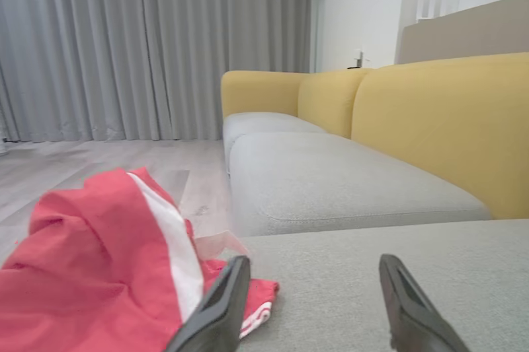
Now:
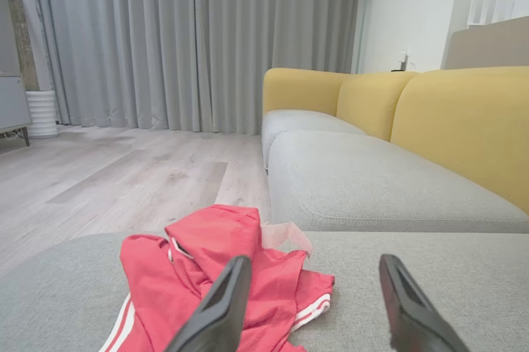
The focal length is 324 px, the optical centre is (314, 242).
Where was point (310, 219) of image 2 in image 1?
[267, 223]
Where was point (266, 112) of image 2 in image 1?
[226, 116]
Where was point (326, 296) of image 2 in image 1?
[266, 305]
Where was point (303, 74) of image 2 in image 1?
[261, 76]
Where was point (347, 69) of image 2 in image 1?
[305, 69]
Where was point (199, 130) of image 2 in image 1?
[158, 138]
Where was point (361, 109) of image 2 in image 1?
[320, 107]
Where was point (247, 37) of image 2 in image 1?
[201, 41]
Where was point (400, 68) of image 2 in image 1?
[356, 65]
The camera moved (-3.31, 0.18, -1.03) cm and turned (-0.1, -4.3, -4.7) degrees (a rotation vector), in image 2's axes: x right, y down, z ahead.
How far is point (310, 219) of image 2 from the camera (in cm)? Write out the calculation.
Same point in image 1: (267, 223)
Lens distortion: small
With the camera's turn undone = (267, 223) rotated by (0.1, 4.3, 4.7) degrees = (293, 220)
Disparity in x = 293 − 310 = -17 px
Pixels from centre = 293 − 314 = -21 px
Depth = (focal length × move right − pixels from centre × move ahead) ÷ disparity = (324 × (-3.31) − (-21) × (-1.03)) ÷ (-17) = (-1072.44 − 21.63) ÷ (-17) = -1094.07 ÷ (-17) = 64.4 cm
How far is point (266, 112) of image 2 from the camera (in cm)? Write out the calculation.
Same point in image 1: (226, 116)
Lens distortion: small
With the camera's turn undone = (226, 116) rotated by (0.1, 4.3, 4.7) degrees = (262, 112)
Disparity in x = 262 − 266 = -4 px, too small to triangulate
Depth by eye ≈ 276.7 cm
